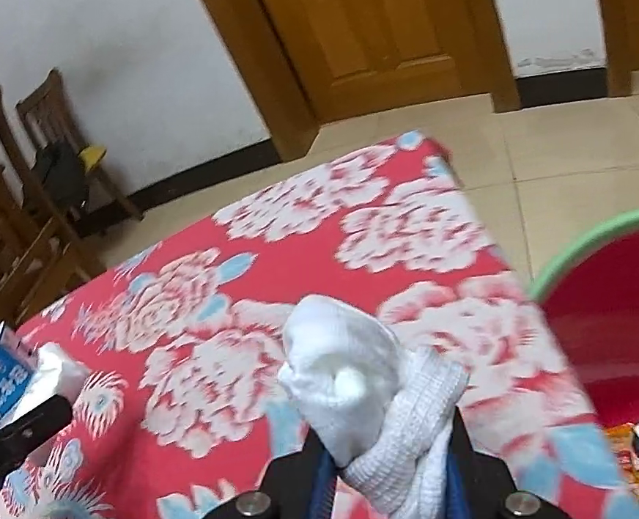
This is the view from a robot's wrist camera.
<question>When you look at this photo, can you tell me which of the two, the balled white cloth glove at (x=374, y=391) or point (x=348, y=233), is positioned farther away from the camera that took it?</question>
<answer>Point (x=348, y=233)</answer>
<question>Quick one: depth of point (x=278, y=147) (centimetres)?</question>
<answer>186.8 cm</answer>
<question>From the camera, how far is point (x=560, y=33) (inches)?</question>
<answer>49.2 in</answer>
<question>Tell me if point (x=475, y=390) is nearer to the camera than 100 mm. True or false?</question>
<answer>False</answer>
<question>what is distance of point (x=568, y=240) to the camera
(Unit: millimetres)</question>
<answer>945 mm</answer>
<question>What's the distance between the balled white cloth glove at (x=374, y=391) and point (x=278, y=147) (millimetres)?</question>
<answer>1848 mm</answer>
